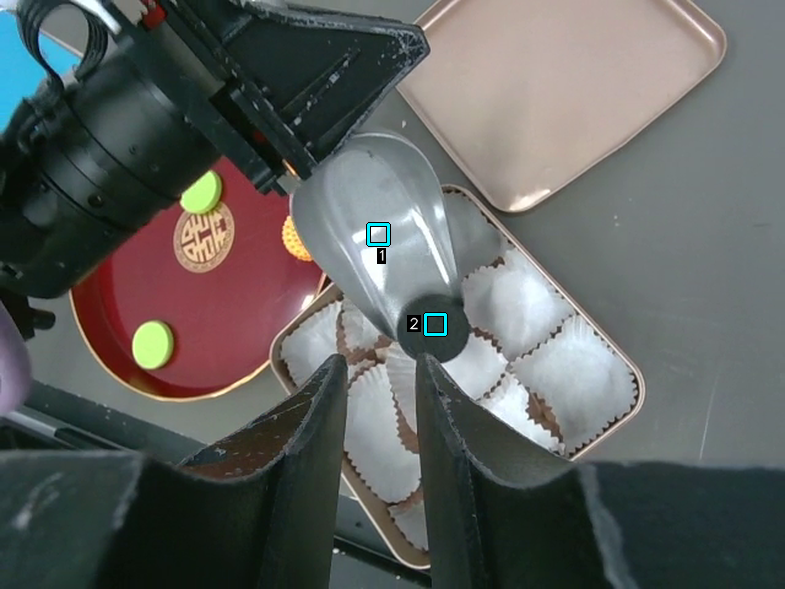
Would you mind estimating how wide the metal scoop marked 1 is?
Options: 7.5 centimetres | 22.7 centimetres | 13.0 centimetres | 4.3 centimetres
7.5 centimetres
